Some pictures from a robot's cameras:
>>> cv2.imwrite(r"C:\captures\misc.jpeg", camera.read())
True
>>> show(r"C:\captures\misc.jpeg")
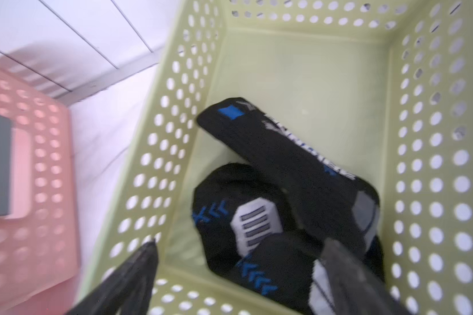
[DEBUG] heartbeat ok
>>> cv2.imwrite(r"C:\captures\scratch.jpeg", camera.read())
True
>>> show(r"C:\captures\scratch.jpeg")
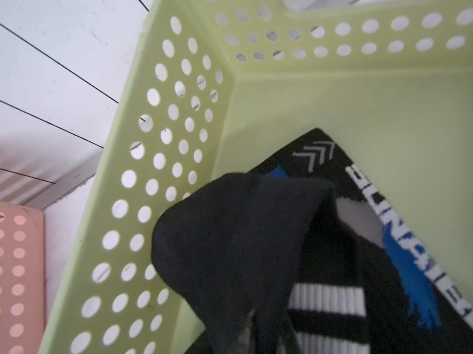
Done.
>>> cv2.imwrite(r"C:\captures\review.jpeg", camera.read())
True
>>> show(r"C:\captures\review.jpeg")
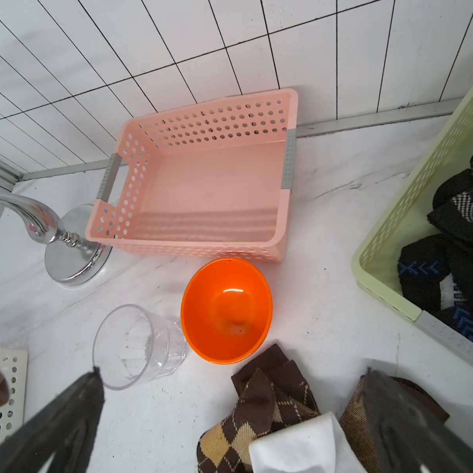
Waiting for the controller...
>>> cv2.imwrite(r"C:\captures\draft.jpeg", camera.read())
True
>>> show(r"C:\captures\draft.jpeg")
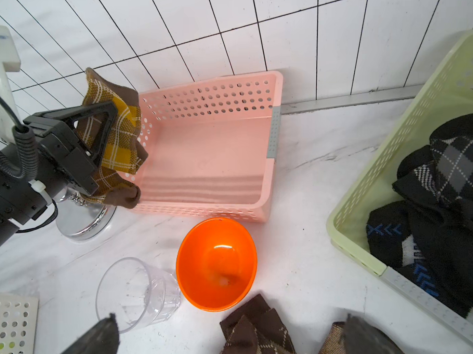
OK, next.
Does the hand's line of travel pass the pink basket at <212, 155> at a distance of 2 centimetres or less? no
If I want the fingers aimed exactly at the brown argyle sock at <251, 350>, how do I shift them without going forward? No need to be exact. To line the gripper up with the brown argyle sock at <251, 350>, it should move 2 centimetres right and 16 centimetres down.
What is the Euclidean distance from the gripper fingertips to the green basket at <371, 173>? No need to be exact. From the end effector fingertips to the green basket at <371, 173> it is 26 centimetres.
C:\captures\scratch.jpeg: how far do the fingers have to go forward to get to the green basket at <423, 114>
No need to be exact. The green basket at <423, 114> lies ahead of the gripper tips, along the gripper axis, by 9 centimetres.
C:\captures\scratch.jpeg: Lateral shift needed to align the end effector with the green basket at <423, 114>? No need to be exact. Compared with the fingertips, the green basket at <423, 114> sits off to the side by 10 centimetres right.
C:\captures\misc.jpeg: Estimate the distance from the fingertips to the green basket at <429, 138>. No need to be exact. From the fingertips, the distance to the green basket at <429, 138> comes to 15 centimetres.
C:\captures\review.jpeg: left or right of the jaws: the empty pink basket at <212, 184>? Horizontally, the empty pink basket at <212, 184> is offset from the gripper to the left.
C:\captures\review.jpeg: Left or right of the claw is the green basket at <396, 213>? Aligning the TCP with the green basket at <396, 213> requires a shift to the right.
